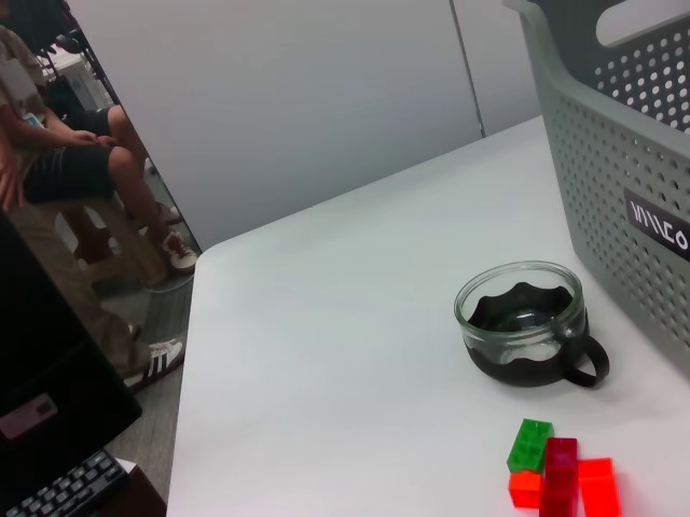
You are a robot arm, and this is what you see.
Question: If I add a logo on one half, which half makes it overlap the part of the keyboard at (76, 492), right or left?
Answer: left

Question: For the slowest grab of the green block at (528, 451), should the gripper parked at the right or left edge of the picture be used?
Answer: left

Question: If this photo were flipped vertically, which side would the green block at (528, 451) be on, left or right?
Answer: right

